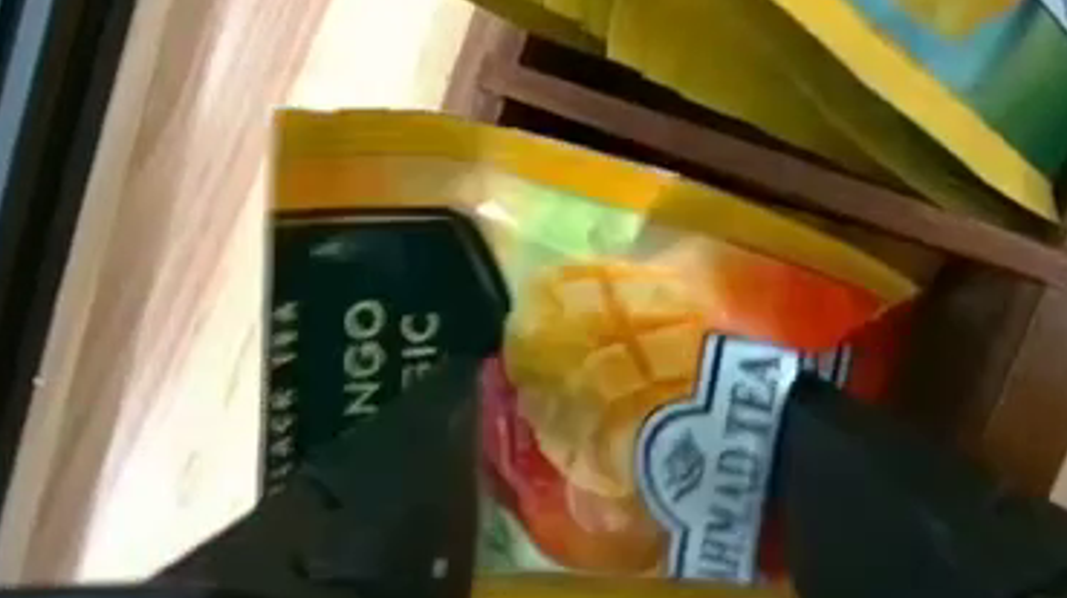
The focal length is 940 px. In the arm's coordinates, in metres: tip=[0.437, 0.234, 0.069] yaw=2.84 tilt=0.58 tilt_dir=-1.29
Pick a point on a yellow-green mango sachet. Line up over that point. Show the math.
Yellow-green mango sachet: pixel (585, 391)
Going straight down, the gripper lands at: (635, 403)
Offset right in the image: about -0.002 m
Offset up in the image: about 0.002 m
Image right, in the arm's axes = (cos(yaw), sin(yaw)) = (cos(2.84), sin(2.84)) = (-0.955, 0.297)
Image up, in the arm's axes = (-sin(yaw), cos(yaw)) = (-0.297, -0.955)
Move = offset right * image right + offset up * image up = -0.002 * (-0.955, 0.297) + 0.002 * (-0.297, -0.955) = (0.001, -0.003) m
Target = tip + move = (0.437, 0.234) + (0.001, -0.003) = (0.438, 0.231) m
Length of the move = sqrt(0.001^2 + (-0.003)^2) = 0.003 m
Lined up before moving (within 0.02 m)? 0.003 < 0.02, so yes
